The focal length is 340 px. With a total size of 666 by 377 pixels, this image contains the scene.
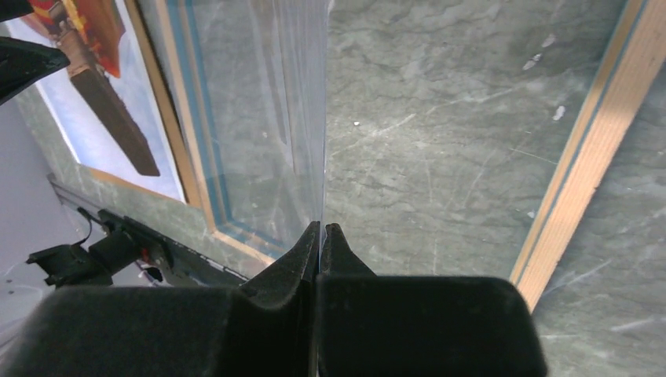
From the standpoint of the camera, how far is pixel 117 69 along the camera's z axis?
0.389 m

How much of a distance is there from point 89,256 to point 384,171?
0.529 meters

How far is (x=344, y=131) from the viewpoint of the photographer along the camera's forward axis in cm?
26.7

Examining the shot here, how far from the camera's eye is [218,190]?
0.399 meters

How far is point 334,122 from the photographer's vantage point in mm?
268

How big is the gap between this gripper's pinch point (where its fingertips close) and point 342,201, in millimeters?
154

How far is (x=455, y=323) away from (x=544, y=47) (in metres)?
0.194

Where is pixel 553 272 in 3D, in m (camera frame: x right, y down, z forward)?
(0.146, 0.059, 0.231)

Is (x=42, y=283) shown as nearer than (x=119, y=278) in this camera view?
Yes

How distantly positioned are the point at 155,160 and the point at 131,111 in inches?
2.56

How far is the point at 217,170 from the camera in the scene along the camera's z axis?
38.2cm

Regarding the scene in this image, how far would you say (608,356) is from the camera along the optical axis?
23.9 centimetres

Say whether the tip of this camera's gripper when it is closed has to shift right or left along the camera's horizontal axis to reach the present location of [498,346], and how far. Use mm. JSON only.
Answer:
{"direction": "right", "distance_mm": 20}

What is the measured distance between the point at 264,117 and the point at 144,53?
0.162 meters

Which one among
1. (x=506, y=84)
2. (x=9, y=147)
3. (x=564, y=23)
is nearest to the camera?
(x=564, y=23)

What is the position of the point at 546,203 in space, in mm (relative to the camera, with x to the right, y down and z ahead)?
(127, 10, 208)

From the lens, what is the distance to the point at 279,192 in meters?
0.343

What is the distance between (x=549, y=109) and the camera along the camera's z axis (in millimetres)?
188

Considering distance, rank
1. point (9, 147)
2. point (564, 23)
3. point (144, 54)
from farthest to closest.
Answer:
point (9, 147) > point (144, 54) > point (564, 23)

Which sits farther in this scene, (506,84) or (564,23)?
(506,84)

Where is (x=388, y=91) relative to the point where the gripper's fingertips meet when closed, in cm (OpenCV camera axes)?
(3.9, -8.4, 8.3)

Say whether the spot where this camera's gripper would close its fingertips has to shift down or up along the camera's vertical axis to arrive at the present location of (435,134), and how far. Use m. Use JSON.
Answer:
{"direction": "up", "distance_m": 0.054}

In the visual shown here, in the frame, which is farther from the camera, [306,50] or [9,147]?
[9,147]

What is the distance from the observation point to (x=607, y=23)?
15.9 cm

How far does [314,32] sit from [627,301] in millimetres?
273

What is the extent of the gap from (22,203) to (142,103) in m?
0.532

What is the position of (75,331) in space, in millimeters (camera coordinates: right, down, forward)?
(-24, 13, 31)
